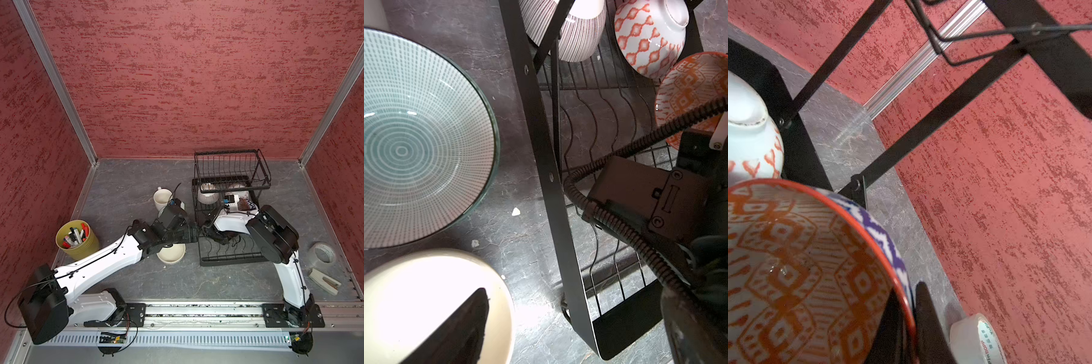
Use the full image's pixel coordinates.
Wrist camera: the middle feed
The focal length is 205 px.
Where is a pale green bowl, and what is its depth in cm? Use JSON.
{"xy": [381, 136], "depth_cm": 14.4}
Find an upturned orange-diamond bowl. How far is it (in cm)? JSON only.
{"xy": [647, 37], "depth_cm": 26.0}
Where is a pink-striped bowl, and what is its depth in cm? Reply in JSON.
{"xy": [578, 34], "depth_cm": 23.7}
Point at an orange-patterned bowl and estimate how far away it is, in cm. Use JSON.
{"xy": [695, 87], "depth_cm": 27.3}
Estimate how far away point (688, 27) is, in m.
0.300
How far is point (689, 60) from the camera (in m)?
0.248
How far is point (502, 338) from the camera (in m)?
0.160
